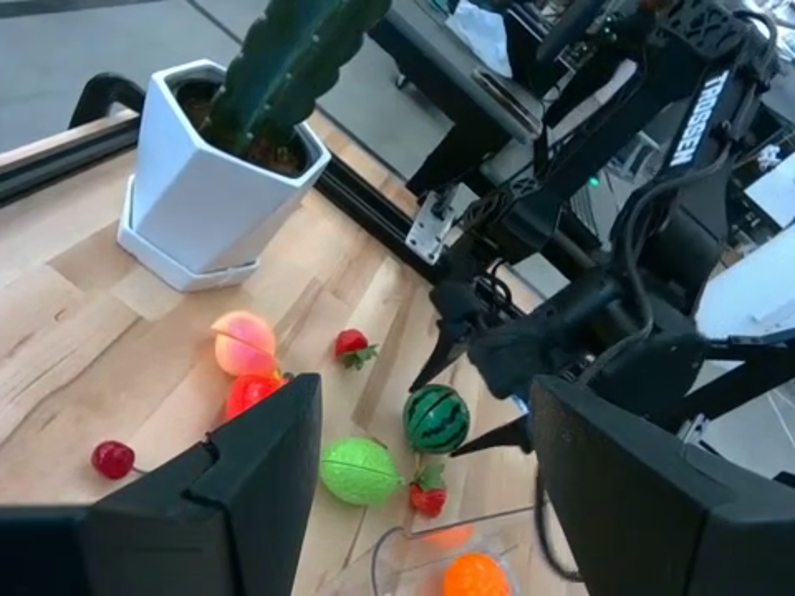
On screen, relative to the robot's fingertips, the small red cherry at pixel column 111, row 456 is lower.
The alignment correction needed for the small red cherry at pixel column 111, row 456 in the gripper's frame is 0.17 metres to the left and 0.14 metres down.
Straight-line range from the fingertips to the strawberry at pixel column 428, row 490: 0.37 metres.
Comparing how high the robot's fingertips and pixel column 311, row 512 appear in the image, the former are higher.
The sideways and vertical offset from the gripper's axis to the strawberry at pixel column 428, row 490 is 0.03 metres to the right and 0.25 metres down.
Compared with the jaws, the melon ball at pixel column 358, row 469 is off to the left.
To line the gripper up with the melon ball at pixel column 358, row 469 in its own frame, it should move 0.03 metres to the left and 0.19 metres down.
